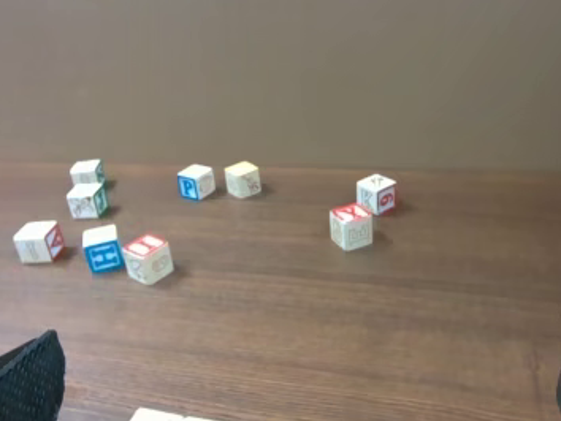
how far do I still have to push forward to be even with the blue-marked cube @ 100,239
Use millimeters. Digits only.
324
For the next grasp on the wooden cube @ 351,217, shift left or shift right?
right
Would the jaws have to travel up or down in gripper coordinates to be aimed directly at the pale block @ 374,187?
down
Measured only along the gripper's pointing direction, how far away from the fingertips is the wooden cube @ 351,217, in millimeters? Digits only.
340
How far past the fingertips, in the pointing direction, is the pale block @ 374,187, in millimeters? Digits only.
403
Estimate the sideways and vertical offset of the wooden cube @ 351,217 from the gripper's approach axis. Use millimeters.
33 right, 159 down
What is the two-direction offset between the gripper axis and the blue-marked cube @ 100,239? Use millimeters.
193 left, 174 down
